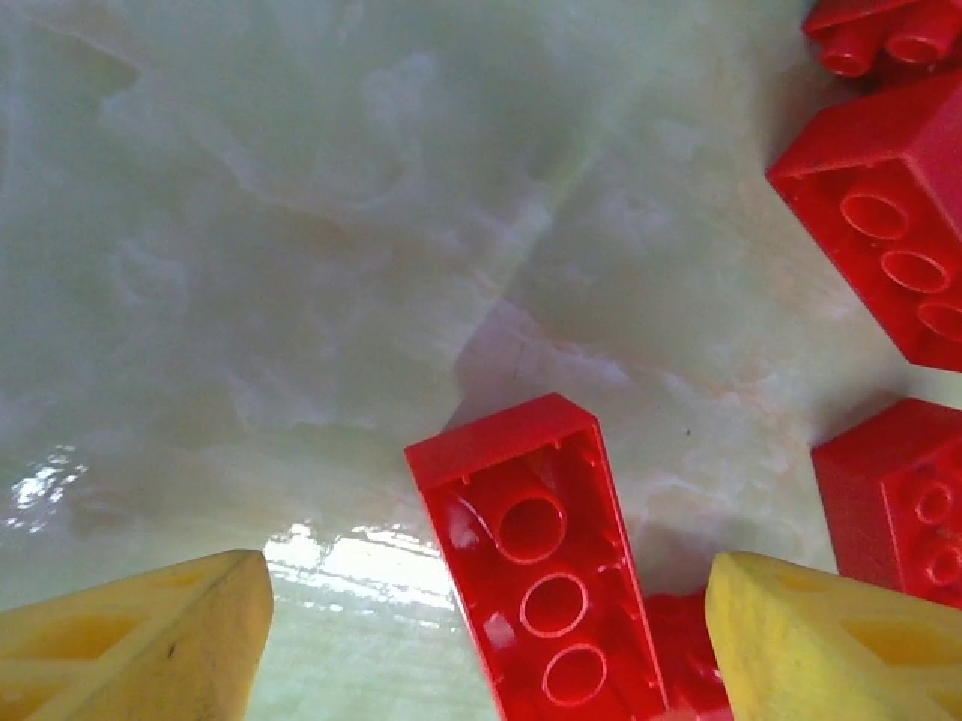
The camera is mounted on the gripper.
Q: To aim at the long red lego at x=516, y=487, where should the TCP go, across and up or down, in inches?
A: Right 0.2 inches, then up 0.2 inches.
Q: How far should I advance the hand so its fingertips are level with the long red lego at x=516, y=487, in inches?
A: 0.3 inches.
